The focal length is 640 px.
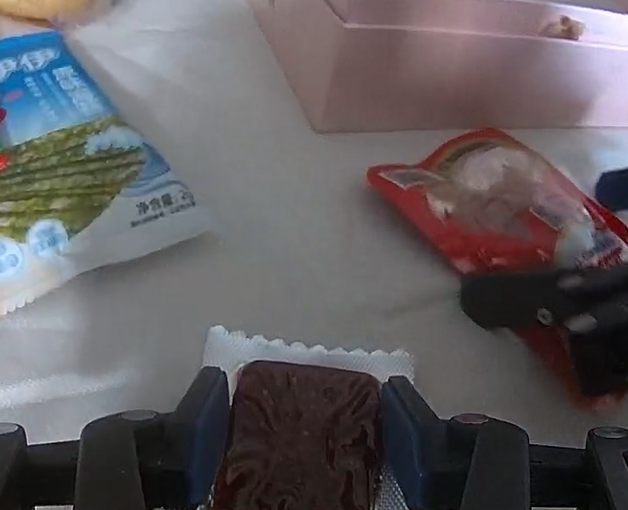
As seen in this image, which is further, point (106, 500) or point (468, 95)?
point (468, 95)

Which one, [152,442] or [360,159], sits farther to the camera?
[360,159]

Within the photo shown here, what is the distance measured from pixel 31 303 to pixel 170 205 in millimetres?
53

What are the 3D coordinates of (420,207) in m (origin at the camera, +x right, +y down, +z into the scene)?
(0.037, -0.016, 0.219)

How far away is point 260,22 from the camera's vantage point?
1.017 ft

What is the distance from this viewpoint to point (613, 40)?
270 mm

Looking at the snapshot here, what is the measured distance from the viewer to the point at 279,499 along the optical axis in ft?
0.406

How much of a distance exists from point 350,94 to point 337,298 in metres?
0.091

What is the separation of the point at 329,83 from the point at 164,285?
0.105 metres

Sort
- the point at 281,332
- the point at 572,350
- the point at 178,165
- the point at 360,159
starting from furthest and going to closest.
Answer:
the point at 360,159 > the point at 178,165 > the point at 281,332 > the point at 572,350

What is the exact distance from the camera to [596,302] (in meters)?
0.159

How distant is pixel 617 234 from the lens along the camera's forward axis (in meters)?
0.228

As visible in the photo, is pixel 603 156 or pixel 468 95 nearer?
pixel 468 95

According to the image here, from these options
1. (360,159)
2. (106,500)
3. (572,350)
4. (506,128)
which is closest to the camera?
(106,500)

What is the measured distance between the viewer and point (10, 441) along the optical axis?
0.085 meters

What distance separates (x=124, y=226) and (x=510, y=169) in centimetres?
14.1

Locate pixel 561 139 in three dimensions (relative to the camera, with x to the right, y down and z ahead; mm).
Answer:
(123, -57, 297)

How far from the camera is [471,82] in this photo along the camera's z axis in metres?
0.261

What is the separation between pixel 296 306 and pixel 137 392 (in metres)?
0.057

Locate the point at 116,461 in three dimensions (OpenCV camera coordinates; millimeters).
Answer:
(-28, 30, 84)

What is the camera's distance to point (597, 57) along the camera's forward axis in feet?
0.896

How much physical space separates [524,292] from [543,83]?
135mm

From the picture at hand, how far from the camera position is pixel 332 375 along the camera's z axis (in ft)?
0.486
